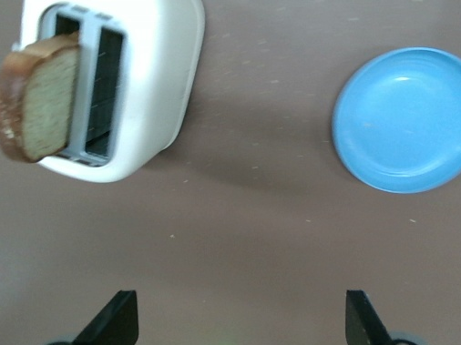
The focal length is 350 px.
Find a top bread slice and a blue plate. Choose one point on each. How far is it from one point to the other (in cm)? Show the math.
Top bread slice: pixel (36, 80), depth ≈ 28.1 cm
Blue plate: pixel (411, 114), depth ≈ 48.1 cm
Gap across the image ≈ 38.3 cm
Depth gap = 48.1 − 28.1 = 20.0 cm
Total distance = √(gap across the image² + depth gap²) = √(38.3² + 20.0²) = 43.2 cm
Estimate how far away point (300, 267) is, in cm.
57.9
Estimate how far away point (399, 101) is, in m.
0.476
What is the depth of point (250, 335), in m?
0.631
